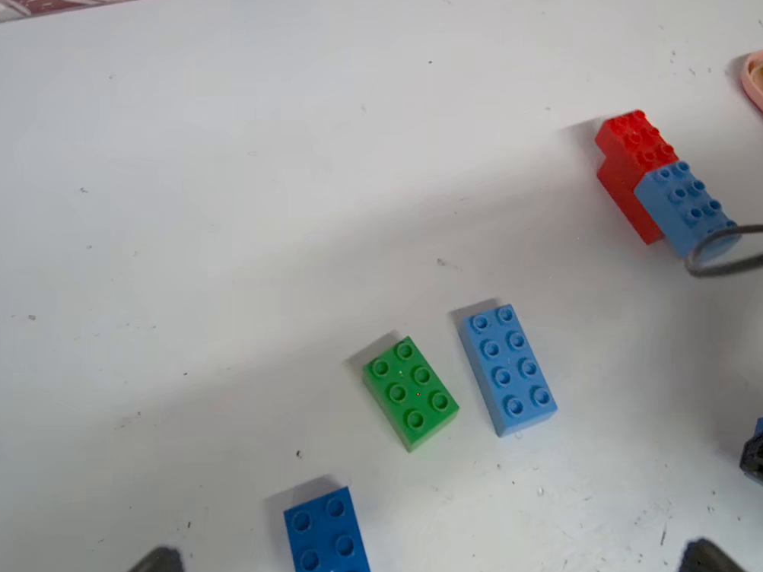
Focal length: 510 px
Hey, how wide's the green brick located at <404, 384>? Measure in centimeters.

3.3 cm

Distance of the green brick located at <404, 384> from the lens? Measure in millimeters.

276 mm

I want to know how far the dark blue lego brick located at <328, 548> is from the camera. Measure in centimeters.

23.5 cm

